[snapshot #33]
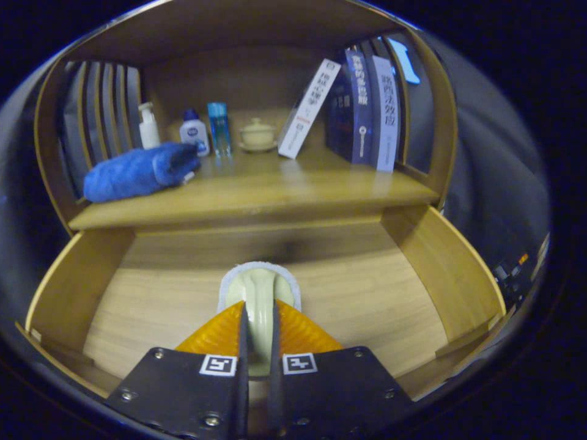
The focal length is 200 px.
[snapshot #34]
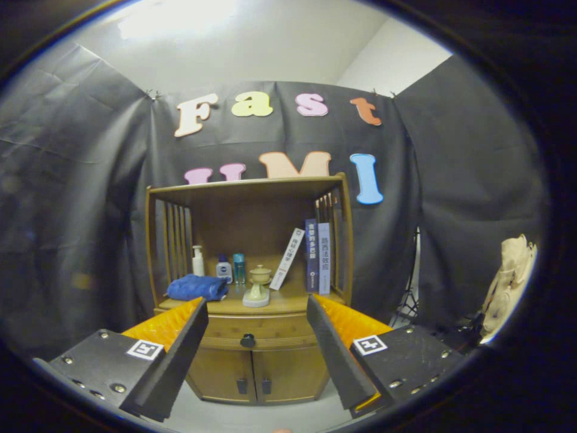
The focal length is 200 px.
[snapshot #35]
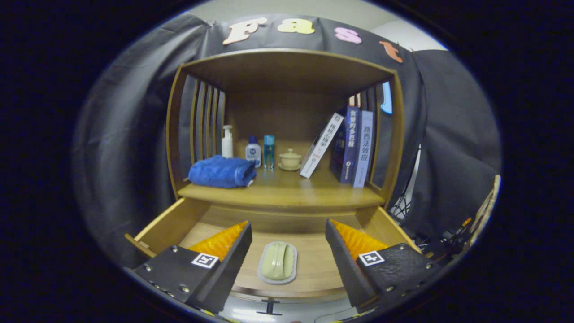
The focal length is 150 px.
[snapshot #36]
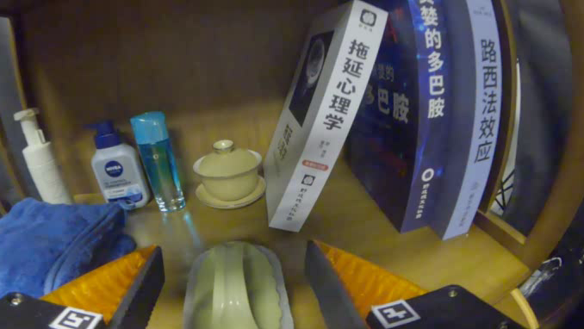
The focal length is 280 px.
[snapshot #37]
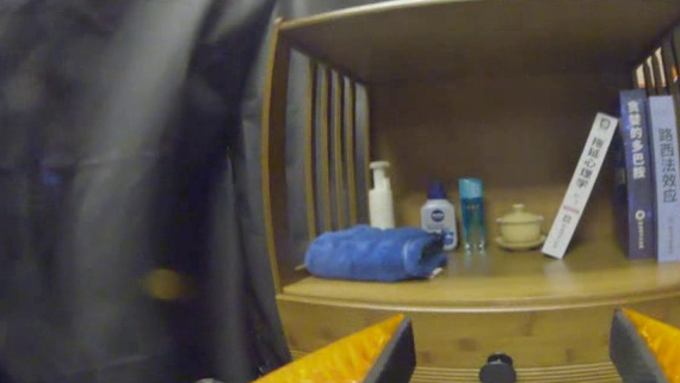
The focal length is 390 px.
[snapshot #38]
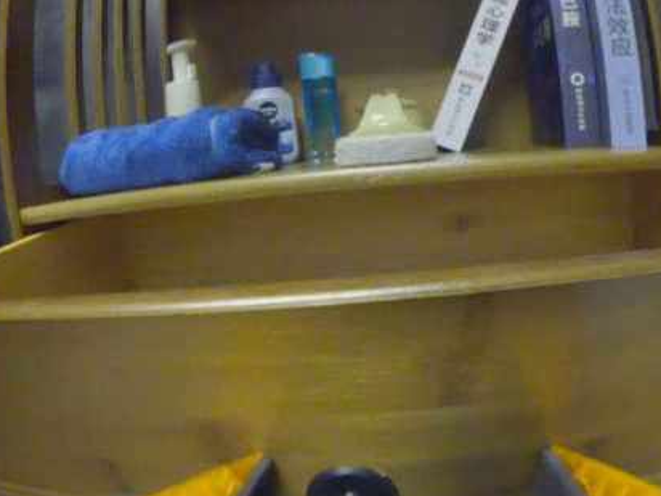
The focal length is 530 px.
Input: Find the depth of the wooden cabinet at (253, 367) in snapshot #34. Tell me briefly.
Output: Around 39.6 cm.
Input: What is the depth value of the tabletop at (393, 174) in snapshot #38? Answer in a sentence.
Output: It's 32.3 cm away.
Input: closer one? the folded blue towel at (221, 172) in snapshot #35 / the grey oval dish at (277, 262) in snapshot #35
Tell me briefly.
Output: The grey oval dish, it seems.
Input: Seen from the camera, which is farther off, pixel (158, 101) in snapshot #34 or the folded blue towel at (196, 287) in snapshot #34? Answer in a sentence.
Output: I think pixel (158, 101) in snapshot #34.
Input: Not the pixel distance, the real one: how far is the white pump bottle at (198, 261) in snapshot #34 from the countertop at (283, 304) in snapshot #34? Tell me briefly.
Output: Close to 39.2 cm.
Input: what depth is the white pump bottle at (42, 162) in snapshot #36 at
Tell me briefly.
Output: About 24.6 cm.
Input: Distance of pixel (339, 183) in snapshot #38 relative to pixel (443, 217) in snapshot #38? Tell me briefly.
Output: Looks like 13.5 cm.
